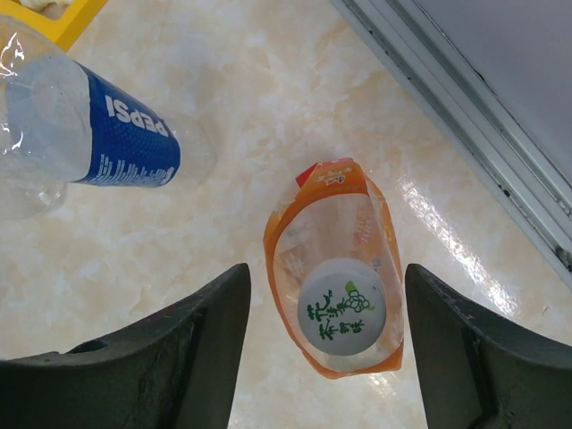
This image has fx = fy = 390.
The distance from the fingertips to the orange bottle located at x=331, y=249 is 10 mm.
